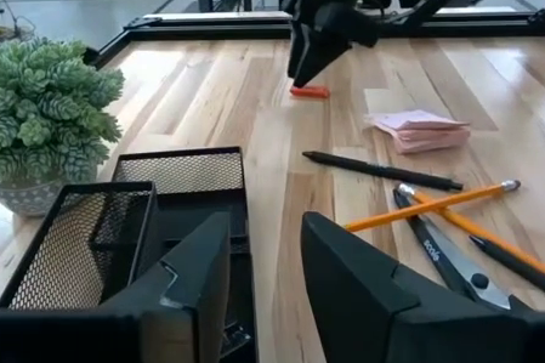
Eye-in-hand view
Q1. If a robot misplaced the black pen located at <419, 179> onto the orange pencil located at <510, 185>'s location, which direction in the image fixes it, left or right?
A1. Left.

Q2. Which of the scissors located at <467, 281> or the black pen located at <419, 179> sits with a smaller gap to the image's upper border?
A2. The black pen.

Q3. Drag the organizer located at <95, 248> horizontally toward the nearest side edge of the frame. Which of its sides is at the front, right or left?
A3. Left.

